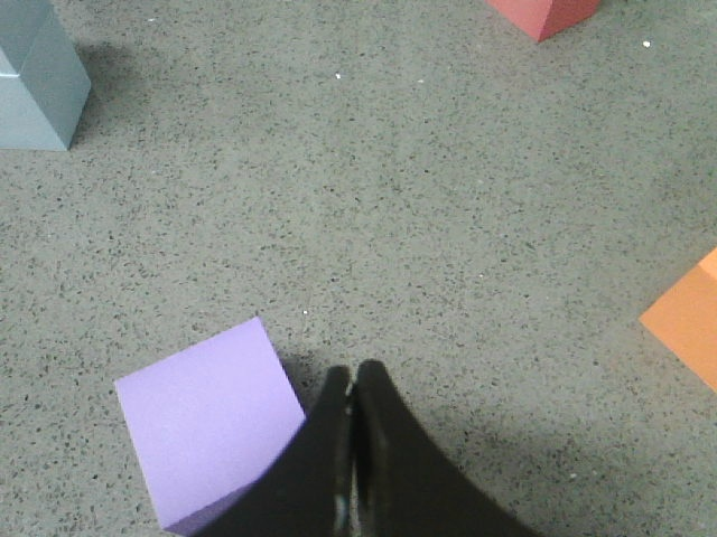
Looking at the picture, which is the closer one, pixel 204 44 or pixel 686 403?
pixel 686 403

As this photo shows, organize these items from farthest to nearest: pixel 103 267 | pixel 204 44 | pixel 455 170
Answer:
pixel 204 44 → pixel 455 170 → pixel 103 267

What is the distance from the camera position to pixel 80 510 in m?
0.248

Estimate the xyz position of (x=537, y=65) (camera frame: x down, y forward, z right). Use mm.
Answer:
(-138, 404, 132)

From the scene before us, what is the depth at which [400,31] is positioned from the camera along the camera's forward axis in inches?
16.45

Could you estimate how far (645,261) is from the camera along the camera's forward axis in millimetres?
322

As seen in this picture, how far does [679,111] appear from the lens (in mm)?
385

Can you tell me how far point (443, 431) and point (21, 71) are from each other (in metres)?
0.292

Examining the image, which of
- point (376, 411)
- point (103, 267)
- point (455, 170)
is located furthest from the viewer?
point (455, 170)

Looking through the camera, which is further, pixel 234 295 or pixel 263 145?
pixel 263 145

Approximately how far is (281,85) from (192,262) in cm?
14.8

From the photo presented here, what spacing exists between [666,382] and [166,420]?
243 millimetres

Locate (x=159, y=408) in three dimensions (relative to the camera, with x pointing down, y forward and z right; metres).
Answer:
(0.059, 0.212, -0.075)

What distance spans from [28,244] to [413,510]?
31.7 centimetres

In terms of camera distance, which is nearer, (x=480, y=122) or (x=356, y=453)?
(x=356, y=453)

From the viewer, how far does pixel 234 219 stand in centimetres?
32.8

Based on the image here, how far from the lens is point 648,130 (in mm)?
375

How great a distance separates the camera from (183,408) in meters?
0.212

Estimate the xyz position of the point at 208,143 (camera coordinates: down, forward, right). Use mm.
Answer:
(-72, 357, -94)

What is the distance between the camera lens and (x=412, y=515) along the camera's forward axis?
6.6 cm

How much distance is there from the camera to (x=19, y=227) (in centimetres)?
32.1

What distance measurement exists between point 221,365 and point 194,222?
130mm

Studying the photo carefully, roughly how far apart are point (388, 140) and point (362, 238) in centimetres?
7.9
